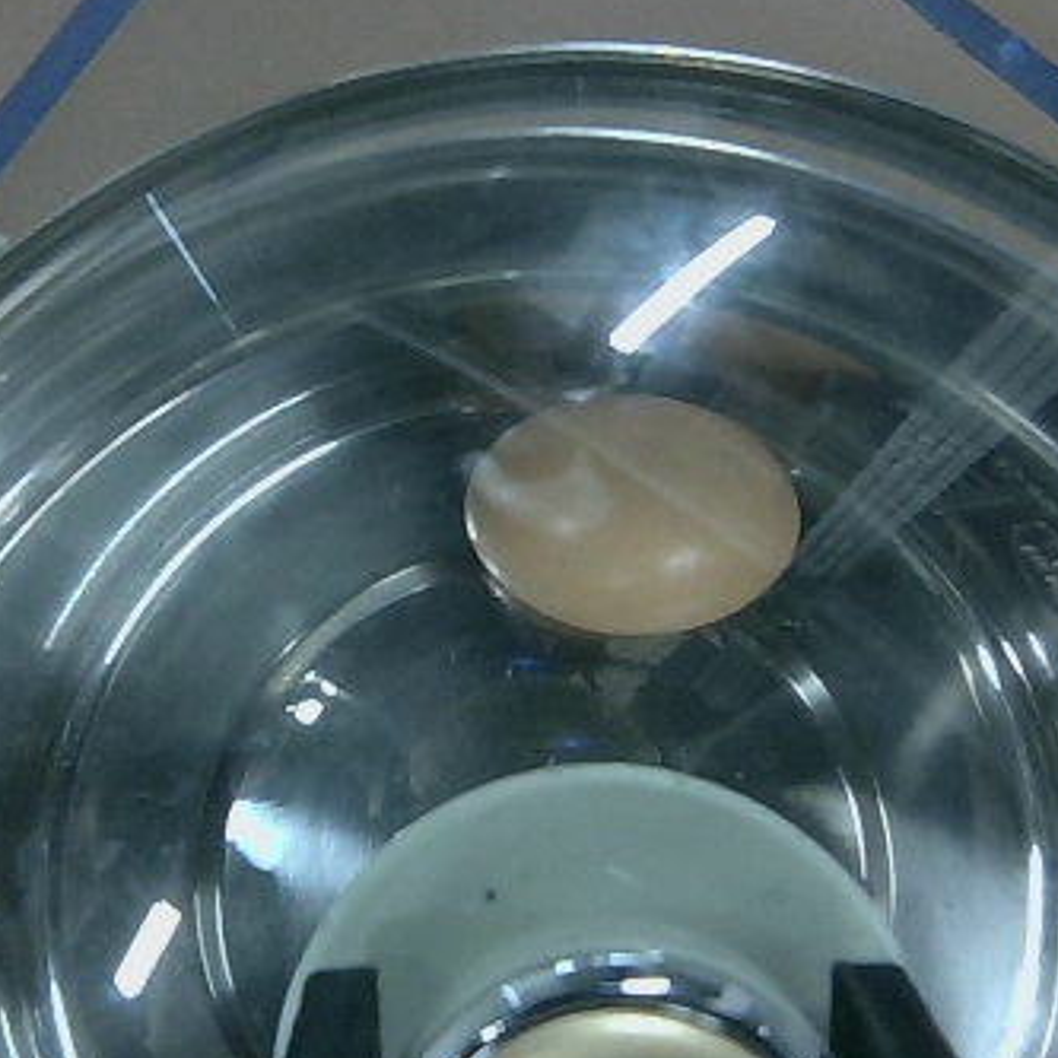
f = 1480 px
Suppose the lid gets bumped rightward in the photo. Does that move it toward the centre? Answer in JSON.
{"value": "yes"}
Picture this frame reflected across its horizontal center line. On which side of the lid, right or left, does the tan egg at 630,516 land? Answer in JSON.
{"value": "right"}
